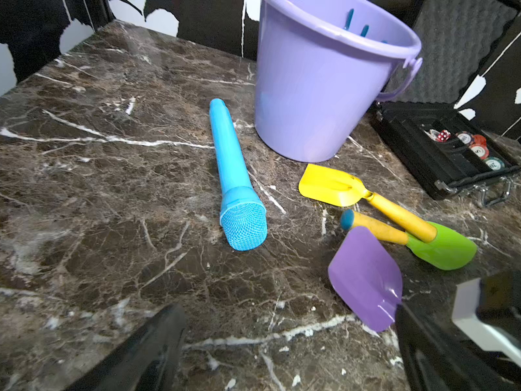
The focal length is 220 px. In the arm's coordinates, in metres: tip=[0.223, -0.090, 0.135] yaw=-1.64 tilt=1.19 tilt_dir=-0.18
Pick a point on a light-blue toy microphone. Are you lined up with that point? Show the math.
Light-blue toy microphone: at (233, 175)
Where the gripper would land if lowered straight down: (247, 351)
Gap right in the image ~ -0.039 m
Gap up in the image ~ 0.148 m
Image right, in the arm's axes = (cos(yaw), sin(yaw)) = (cos(-1.64), sin(-1.64)) = (-0.069, -0.998)
Image up, in the arm's axes = (-sin(yaw), cos(yaw)) = (0.998, -0.069)
Move = gap right * image right + gap up * image up = -0.039 * (-0.069, -0.998) + 0.148 * (0.998, -0.069) = (0.150, 0.029) m
New position = tip + move = (0.223, -0.090) + (0.150, 0.029) = (0.373, -0.061) m
Length of the move = sqrt(0.150**2 + 0.029**2) = 0.153 m
Lined up (within 0.02 m)? 0.153 >= 0.02, so no
